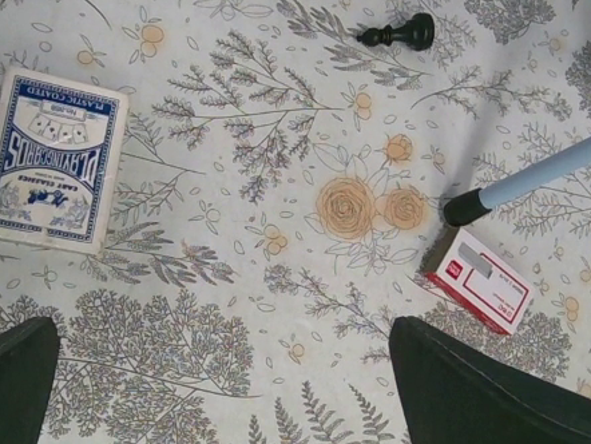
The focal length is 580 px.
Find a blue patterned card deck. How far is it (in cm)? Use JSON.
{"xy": [60, 117], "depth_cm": 30.3}
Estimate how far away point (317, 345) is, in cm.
34.7
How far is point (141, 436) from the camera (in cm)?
31.6
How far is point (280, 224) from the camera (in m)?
0.348
